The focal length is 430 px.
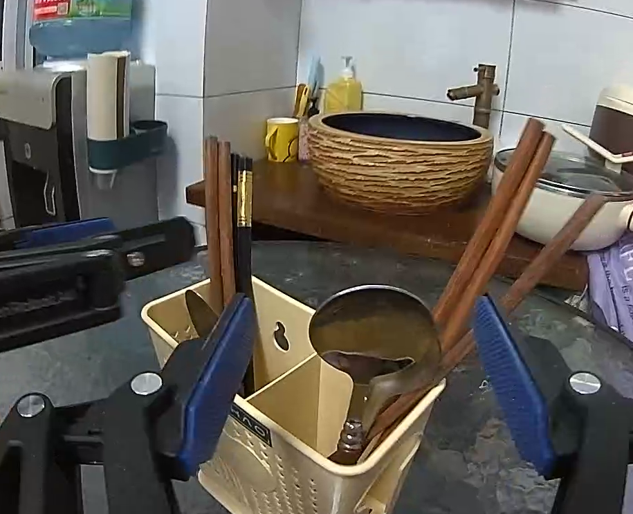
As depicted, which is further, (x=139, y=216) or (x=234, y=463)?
(x=139, y=216)

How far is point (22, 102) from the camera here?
0.727m

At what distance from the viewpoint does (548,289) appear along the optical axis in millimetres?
626

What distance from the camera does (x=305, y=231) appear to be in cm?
78.4

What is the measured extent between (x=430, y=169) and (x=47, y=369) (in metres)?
0.640

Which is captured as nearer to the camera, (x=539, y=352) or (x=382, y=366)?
(x=539, y=352)

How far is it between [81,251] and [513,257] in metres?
0.645

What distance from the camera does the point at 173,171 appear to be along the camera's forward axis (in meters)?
0.976

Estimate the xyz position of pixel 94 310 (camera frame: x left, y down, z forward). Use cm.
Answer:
(6.4, 1.7, 11.0)

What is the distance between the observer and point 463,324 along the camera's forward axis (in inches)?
6.69

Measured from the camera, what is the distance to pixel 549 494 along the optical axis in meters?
0.257

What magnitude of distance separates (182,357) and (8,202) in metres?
1.155

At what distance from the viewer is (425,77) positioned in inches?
39.72

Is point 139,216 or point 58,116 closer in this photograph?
point 58,116

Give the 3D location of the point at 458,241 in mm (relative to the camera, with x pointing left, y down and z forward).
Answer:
(-233, -23, 675)

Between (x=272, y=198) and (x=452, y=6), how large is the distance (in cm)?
66.8

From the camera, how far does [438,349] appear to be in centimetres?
15.4
